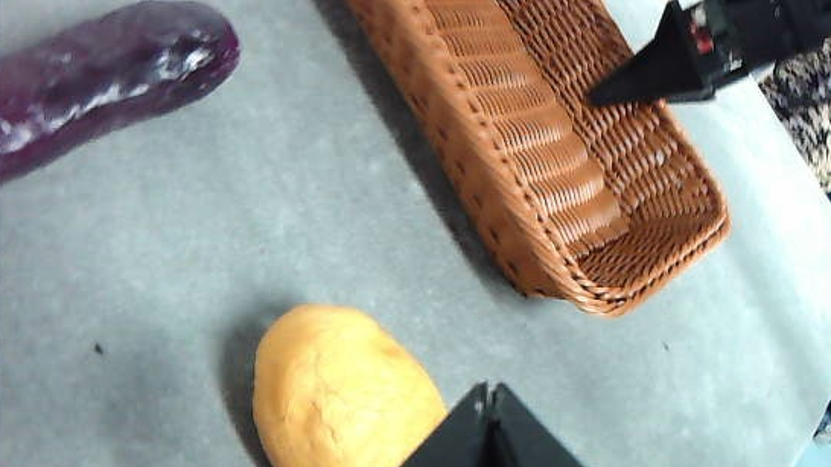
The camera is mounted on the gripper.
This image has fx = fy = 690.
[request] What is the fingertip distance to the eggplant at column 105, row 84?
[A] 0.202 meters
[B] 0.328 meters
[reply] A
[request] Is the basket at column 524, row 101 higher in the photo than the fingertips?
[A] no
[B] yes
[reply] B
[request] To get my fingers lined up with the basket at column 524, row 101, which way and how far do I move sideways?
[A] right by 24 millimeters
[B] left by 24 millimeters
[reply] A
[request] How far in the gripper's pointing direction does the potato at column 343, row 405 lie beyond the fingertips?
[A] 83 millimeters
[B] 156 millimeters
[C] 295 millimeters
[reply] A
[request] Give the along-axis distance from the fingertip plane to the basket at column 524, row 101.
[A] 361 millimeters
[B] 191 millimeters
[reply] A
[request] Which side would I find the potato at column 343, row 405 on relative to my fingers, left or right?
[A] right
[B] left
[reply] B
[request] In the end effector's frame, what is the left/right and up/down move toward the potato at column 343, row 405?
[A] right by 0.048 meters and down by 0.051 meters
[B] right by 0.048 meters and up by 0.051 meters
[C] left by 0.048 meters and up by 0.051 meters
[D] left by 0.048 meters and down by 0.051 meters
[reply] D
